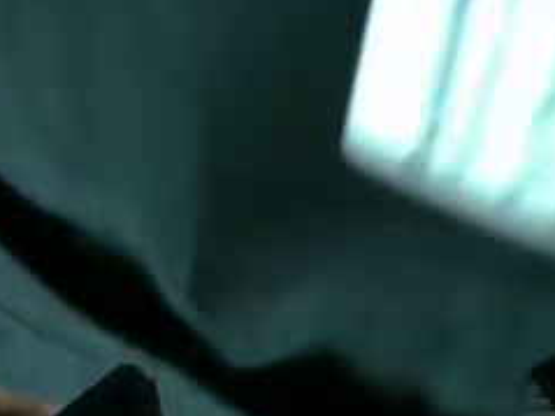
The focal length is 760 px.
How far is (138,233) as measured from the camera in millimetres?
181

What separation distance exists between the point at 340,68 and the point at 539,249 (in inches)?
1.82

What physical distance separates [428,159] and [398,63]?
0.062 feet

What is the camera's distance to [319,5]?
0.372 feet

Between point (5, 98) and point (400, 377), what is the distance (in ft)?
0.358

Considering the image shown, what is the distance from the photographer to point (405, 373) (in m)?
0.170

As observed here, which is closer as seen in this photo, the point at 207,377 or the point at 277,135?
the point at 277,135

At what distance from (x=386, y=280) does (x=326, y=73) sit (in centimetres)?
4.9

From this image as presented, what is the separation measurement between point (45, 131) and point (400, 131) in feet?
0.291

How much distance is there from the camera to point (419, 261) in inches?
5.66

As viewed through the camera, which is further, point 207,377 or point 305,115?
point 207,377

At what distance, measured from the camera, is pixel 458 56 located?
4.25 inches

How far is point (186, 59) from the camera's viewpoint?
5.31 inches

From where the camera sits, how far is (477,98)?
0.365ft

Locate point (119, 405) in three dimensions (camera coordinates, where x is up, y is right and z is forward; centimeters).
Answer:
(-2.1, -1.7, 8.6)

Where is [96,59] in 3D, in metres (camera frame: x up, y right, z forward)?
(0.029, -0.035, 0.148)

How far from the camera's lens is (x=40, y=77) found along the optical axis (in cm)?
16.1

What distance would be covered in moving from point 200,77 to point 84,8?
0.086 ft

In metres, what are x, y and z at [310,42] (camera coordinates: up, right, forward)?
(0.027, 0.005, 0.119)

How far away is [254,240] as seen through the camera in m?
0.162

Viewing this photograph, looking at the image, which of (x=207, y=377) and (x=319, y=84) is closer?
(x=319, y=84)
